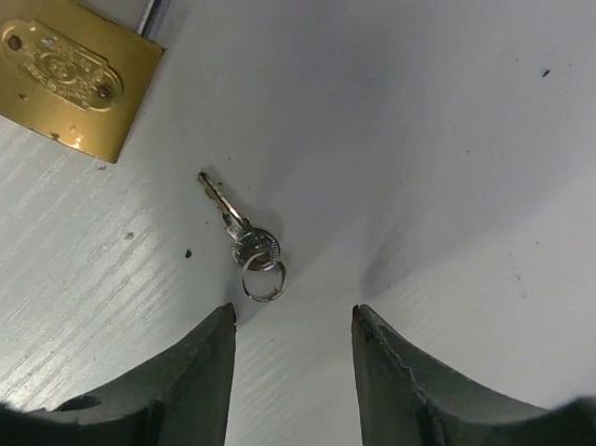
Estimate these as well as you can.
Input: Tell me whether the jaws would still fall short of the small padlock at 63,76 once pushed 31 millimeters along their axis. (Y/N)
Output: N
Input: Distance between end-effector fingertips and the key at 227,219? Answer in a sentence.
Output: The Euclidean distance from the gripper fingertips to the key at 227,219 is 36 millimeters.
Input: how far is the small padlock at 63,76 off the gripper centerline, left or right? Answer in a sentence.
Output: Centering the tool tip on the small padlock at 63,76 calls for a sideways translation of 51 millimeters to the left.
